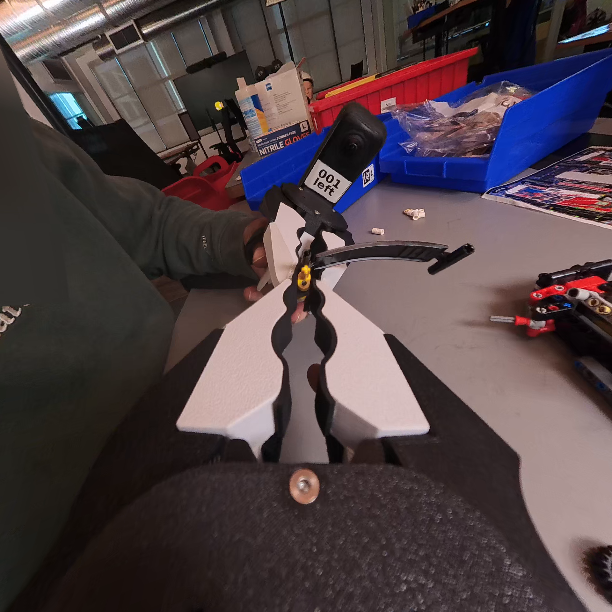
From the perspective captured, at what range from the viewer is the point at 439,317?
23.1cm

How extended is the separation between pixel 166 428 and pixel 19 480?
0.635 ft

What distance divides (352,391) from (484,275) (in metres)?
0.251

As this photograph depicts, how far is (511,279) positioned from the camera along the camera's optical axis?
24.1 cm

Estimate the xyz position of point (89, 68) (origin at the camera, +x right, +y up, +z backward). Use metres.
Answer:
(-4.020, 4.411, -4.773)

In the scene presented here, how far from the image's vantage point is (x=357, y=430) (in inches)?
2.65

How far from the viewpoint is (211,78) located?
14.046 ft

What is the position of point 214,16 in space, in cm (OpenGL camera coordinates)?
(-169.9, 536.9, -476.0)

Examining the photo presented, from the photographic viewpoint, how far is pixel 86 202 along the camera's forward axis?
307 millimetres

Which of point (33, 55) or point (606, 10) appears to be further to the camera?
point (33, 55)

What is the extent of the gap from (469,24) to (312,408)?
4.854 m

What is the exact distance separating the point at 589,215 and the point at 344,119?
0.287 m

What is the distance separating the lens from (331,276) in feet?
0.572

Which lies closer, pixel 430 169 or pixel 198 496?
pixel 198 496

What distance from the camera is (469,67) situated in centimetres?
273.0

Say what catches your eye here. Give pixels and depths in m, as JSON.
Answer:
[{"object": "partly built lego model", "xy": [576, 308], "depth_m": 0.181}, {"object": "small yellow pin", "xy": [304, 275], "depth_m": 0.140}]

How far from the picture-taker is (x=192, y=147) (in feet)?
14.850

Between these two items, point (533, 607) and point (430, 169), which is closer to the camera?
point (533, 607)
